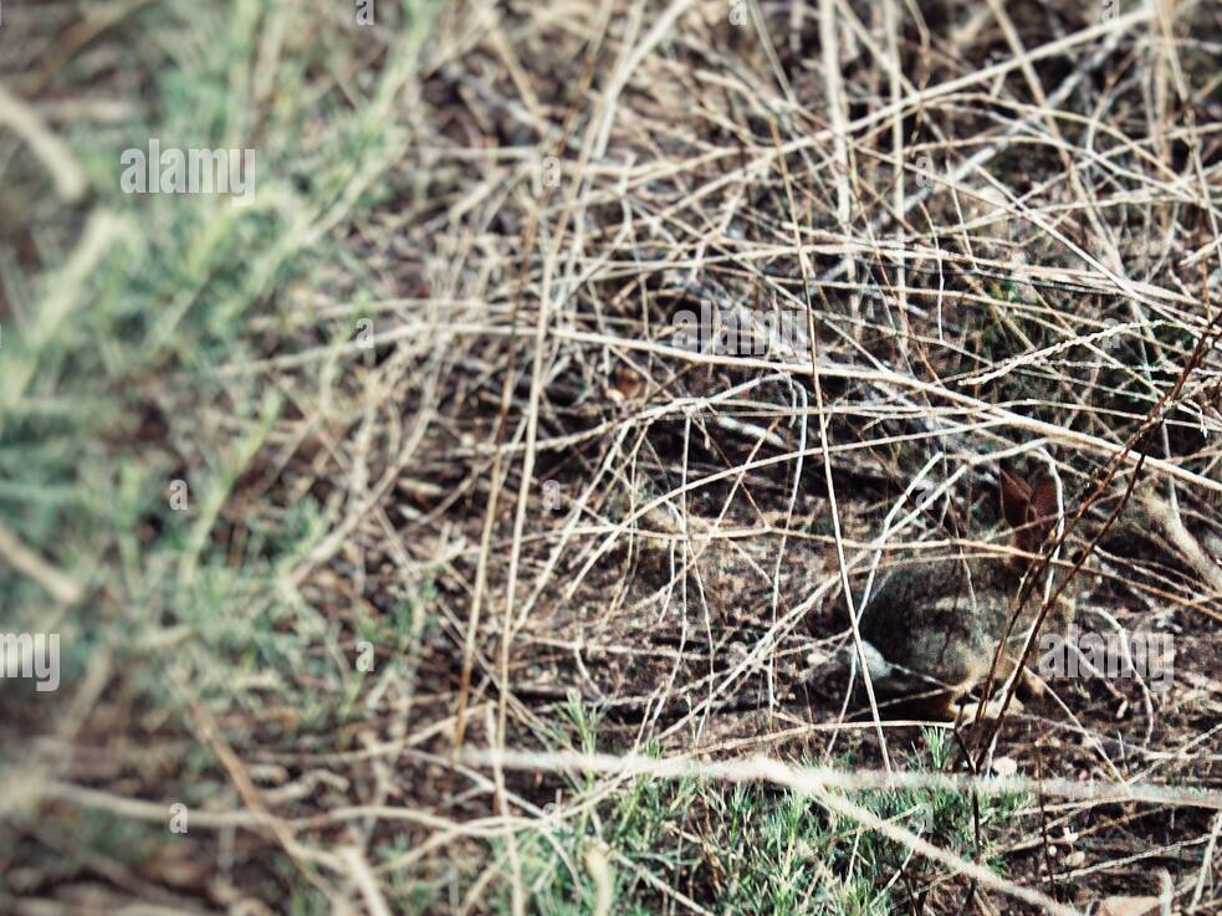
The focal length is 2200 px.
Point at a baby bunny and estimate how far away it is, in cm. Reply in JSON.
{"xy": [955, 612], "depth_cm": 122.1}
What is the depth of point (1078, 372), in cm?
124.5
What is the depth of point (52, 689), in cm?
124.5
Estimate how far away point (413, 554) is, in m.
1.264
